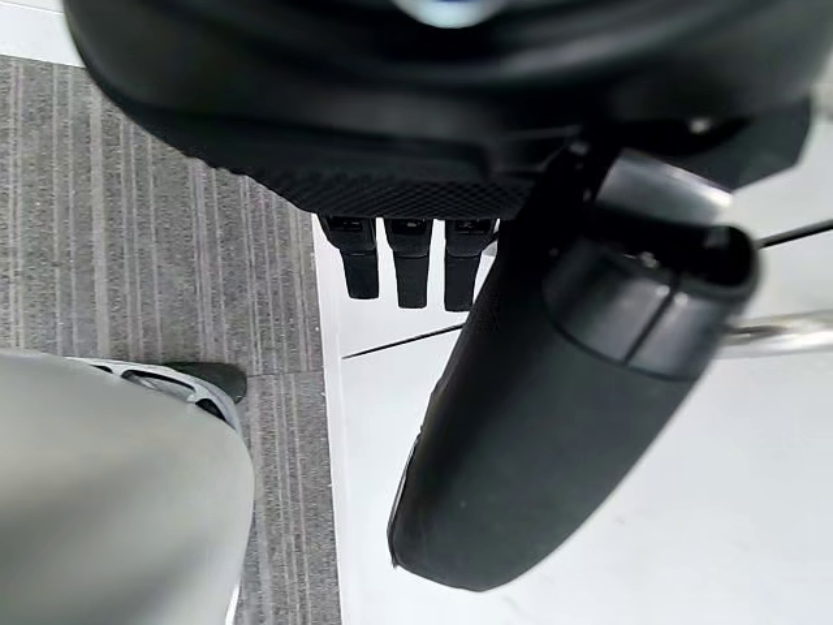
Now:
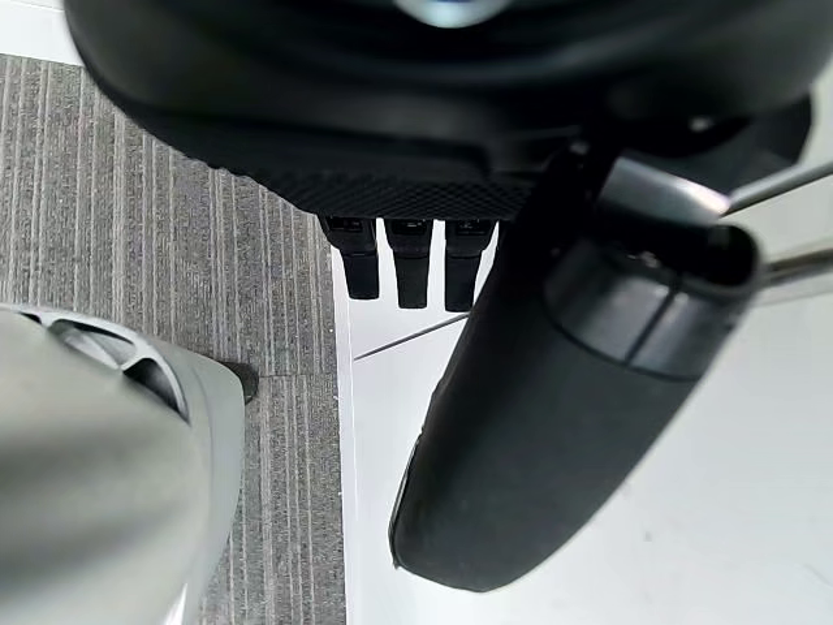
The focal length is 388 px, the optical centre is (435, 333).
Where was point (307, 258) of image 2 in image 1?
[291, 257]
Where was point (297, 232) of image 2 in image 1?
[280, 231]
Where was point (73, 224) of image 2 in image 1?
[51, 228]
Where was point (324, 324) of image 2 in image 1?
[310, 323]
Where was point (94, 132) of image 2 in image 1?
[69, 131]
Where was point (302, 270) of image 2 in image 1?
[286, 269]
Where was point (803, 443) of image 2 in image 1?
[734, 448]
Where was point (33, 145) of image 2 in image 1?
[6, 146]
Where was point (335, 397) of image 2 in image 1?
[322, 394]
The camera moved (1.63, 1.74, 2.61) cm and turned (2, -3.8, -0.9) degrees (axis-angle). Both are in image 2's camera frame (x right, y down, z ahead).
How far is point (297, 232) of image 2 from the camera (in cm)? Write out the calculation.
Same point in image 1: (280, 231)
Lens distortion: small
Without the rotation = (280, 231) rotated by (-2, 3.8, 0.9) degrees = (312, 245)
Shift in x = 312 - 297 = 15 px
Pixels from centre = 312 - 435 = -123 px
Depth = (focal length * move right - pixels from centre * move ahead) / shift = (388 * 1.63 - (-123) * 2.61) / 15 = (632.44 - (-321.03)) / 15 = 953.47 / 15 = 63.6 cm
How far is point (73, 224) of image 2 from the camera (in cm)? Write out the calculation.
Same point in image 1: (51, 228)
Lens distortion: small
Without the rotation = (51, 228) rotated by (-2, 3.8, 0.9) degrees = (103, 243)
Shift in x = 103 - 73 = 30 px
Pixels from centre = 103 - 435 = -332 px
Depth = (focal length * move right - pixels from centre * move ahead) / shift = (388 * 1.63 - (-332) * 2.61) / 30 = (632.44 - (-866.52)) / 30 = 1498.96 / 30 = 50.0 cm
